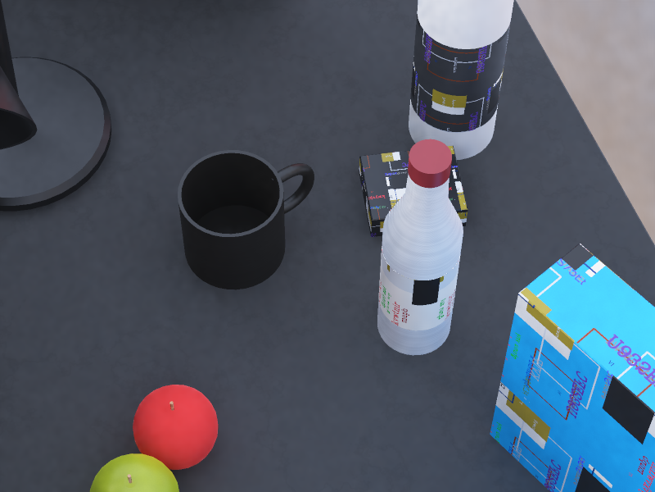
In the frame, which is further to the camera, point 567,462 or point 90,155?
point 90,155

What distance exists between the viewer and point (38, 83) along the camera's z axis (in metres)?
1.416

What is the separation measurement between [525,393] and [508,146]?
31.5cm

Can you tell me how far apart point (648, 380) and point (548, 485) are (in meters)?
0.212

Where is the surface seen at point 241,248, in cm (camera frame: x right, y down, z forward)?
(-6.8, 0.2, 127.0)

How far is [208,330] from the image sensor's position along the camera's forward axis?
130.1cm

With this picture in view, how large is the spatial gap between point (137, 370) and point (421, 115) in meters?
0.326

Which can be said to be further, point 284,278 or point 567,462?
point 284,278

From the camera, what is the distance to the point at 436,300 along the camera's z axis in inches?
48.11

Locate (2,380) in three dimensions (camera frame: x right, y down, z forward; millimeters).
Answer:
(-260, 107, 1275)

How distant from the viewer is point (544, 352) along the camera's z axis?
1.093m

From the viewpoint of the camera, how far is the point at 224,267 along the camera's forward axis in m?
1.294

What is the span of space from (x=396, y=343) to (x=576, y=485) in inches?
7.54

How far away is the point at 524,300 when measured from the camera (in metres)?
1.070

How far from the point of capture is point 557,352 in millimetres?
1078

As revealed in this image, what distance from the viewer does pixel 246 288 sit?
1.322 m
